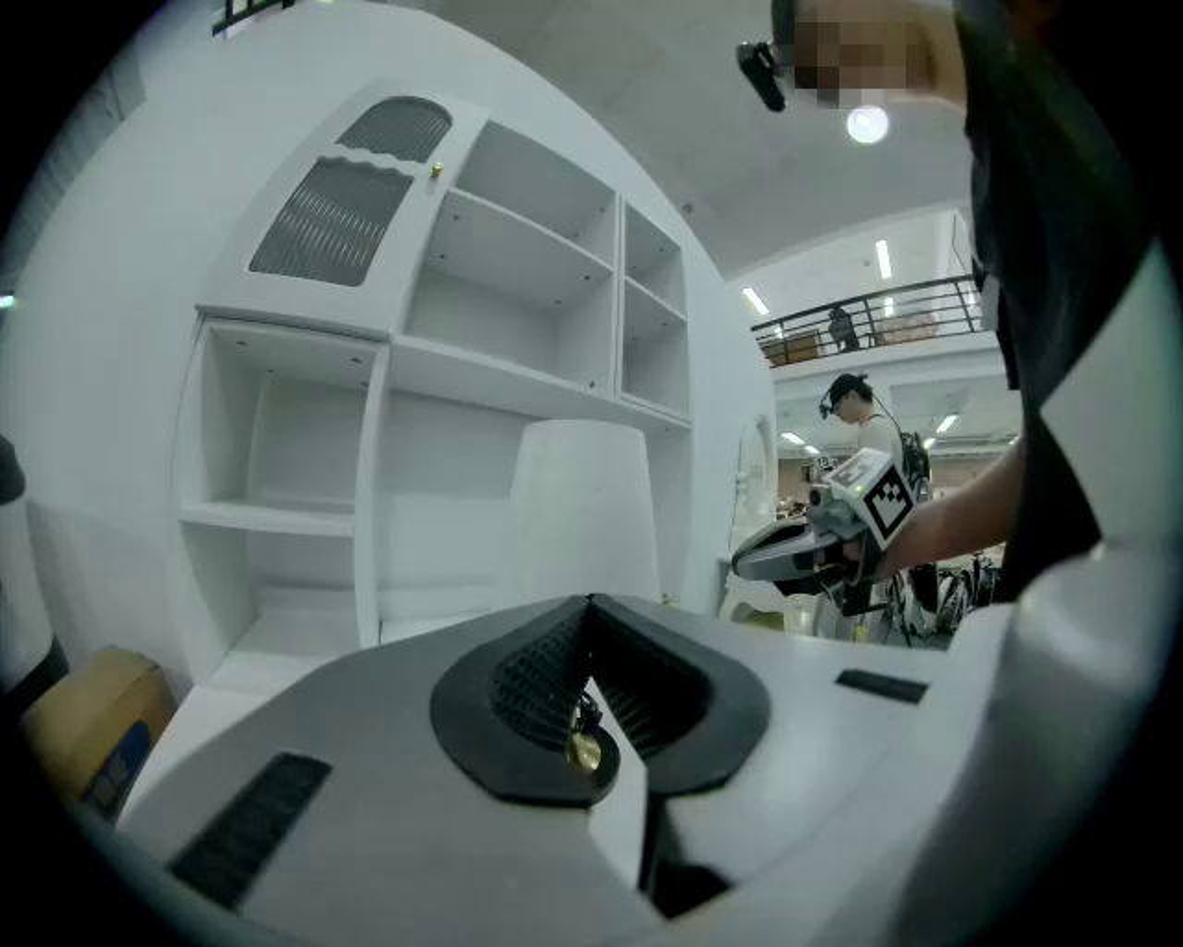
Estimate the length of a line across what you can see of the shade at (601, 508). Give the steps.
True size ≈ 11.3 cm
Opposite edges: (513, 512), (653, 507)
Size in pixels = √((653 - 513)² + (512 - 507)²) = 140 px
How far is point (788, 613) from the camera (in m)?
1.073
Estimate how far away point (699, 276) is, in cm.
138.5
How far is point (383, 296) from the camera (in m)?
0.286
